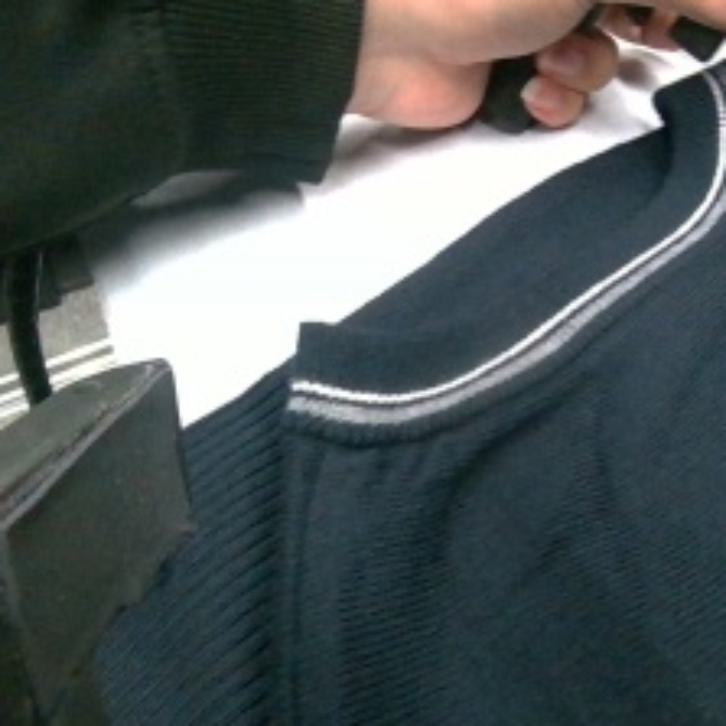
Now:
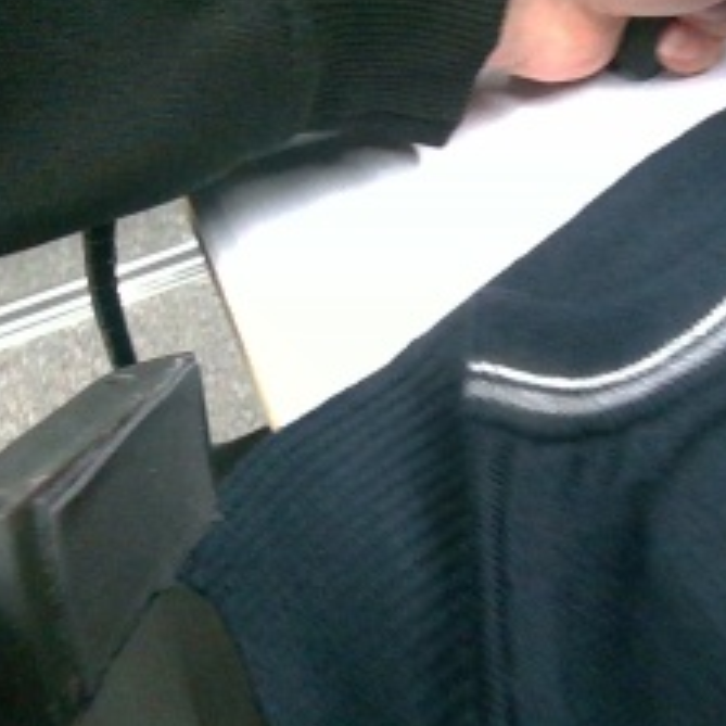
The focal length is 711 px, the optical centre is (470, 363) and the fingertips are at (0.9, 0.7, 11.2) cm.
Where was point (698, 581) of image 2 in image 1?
[487, 563]
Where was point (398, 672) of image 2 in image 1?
[204, 653]
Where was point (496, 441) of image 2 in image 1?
[307, 447]
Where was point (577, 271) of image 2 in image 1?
[420, 307]
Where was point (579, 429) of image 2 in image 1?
[385, 436]
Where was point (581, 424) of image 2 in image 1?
[386, 432]
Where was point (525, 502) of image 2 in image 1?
[328, 498]
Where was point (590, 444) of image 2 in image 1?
[396, 449]
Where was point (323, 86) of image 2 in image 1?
[196, 129]
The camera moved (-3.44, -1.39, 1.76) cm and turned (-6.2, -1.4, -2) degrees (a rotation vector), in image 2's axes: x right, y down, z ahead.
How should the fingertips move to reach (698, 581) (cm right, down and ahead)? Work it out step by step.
Same point in image 1: (487, 563)
Lens distortion: small
With the camera's turn undone = (487, 563) rotated by (6.2, 1.4, 2) degrees = (498, 483)
Disparity in x = 498 - 698 = -200 px
Pixels from centre = 498 - 470 = 28 px
Depth = (focal length × move right - pixels from centre × move ahead) / disparity = (711 × (-3.44) - 28 × 1.76) / (-200) = (-2445.84 - 49.28) / (-200) = -2495.12 / (-200) = 12.5 cm
Right of the camera = (x - centre x) × depth / focal length = (698 - 470) × 12.5 / 711 = 4.0 cm
Down from the camera = (y - centre y) × depth / focal length = (581 - 363) × 12.5 / 711 = 3.8 cm
From the fingertips = (right, down, depth) - fingertips = (4.0, 3.8, 12.5) - (0.9, 0.7, 11.2) = (3.1, 3.1, 1.3) cm
Between the fingers? no
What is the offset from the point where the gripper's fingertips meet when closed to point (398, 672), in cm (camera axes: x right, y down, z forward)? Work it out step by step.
Same point in image 1: (204, 653)
Lens distortion: small
With the camera's turn undone = (204, 653) rotated by (6.2, 1.4, 2) degrees = (225, 556)
Disparity in x = 225 - 398 = -173 px
Pixels from centre = 225 - 470 = -245 px
Depth = (focal length × move right - pixels from centre × move ahead) / disparity = (711 × (-3.44) - (-245) × 1.76) / (-173) = (-2445.84 - (-431.2)) / (-173) = -2014.64 / (-173) = 11.6 cm
Right of the camera = (x - centre x) × depth / focal length = (398 - 470) × 11.6 / 711 = -1.2 cm
Down from the camera = (y - centre y) × depth / focal length = (672 - 363) × 11.6 / 711 = 5.0 cm
From the fingertips = (right, down, depth) - fingertips = (-1.2, 5.0, 11.6) - (0.9, 0.7, 11.2) = (-2.1, 4.3, 0.4) cm
Between the fingers? no
